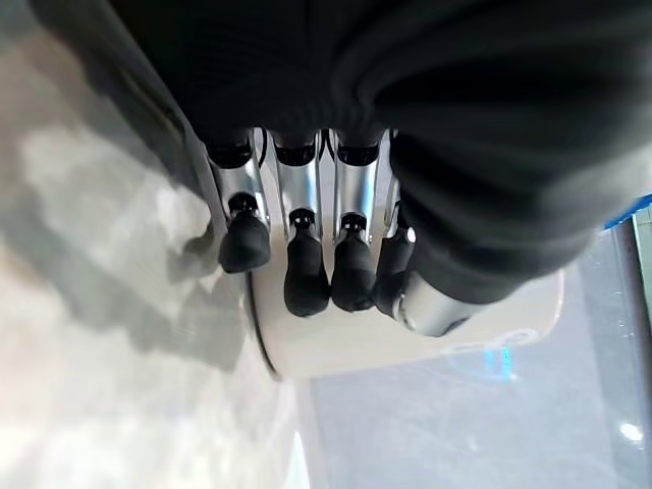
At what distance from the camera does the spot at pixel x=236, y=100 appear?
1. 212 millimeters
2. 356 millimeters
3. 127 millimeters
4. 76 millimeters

4

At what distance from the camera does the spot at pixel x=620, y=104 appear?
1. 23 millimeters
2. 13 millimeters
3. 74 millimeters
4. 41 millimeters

4

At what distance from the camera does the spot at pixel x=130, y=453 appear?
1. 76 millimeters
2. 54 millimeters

1

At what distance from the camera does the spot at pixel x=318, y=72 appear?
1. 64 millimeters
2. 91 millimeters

1

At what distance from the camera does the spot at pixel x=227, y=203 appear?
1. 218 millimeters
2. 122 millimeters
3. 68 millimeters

2

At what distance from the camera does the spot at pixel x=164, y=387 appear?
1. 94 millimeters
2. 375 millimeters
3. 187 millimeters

1

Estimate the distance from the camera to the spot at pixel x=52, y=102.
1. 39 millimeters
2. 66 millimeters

2

